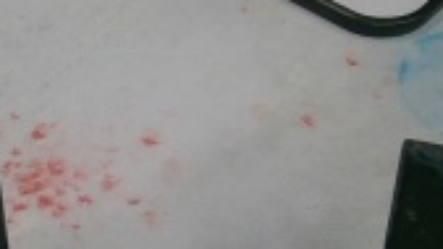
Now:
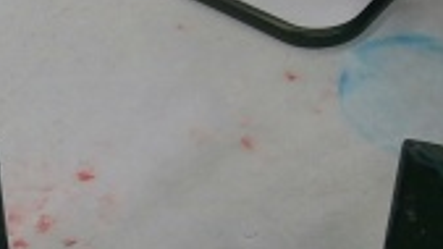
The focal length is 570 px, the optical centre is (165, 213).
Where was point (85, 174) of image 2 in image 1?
[149, 139]
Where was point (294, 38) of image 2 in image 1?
[356, 25]
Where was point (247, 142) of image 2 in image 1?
[308, 121]
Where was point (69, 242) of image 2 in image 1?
[133, 201]
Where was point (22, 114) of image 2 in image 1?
[89, 79]
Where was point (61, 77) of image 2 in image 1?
[127, 48]
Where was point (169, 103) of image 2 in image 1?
[232, 79]
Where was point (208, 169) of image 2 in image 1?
[269, 142]
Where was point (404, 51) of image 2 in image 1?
out of view
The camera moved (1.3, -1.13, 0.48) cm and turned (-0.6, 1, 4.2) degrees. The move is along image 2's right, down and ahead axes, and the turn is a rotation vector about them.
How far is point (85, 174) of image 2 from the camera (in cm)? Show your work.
Match in image 1: (149, 139)
Lens distortion: small
With the camera's turn undone = (149, 139) rotated by (0.6, -1, -4.2) degrees = (133, 135)
Parallax in x = 133 - 85 = 48 px
Pixels from centre = 133 - 165 = -32 px
Depth = (focal length * move right - pixels from centre * move ahead) / parallax = (570 * 1.3 - (-32) * 0.48) / 48 = (741 - (-15.36)) / 48 = 756.36 / 48 = 15.8 cm
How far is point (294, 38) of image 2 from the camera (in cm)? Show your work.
Match in image 1: (356, 25)
Lens distortion: small
With the camera's turn undone = (356, 25) rotated by (0.6, -1, -4.2) degrees = (331, 6)
Parallax in x = 331 - 294 = 37 px
Pixels from centre = 331 - 165 = 166 px
Depth = (focal length * move right - pixels from centre * move ahead) / parallax = (570 * 1.3 - 166 * 0.48) / 37 = (741 - 79.68) / 37 = 661.32 / 37 = 17.9 cm
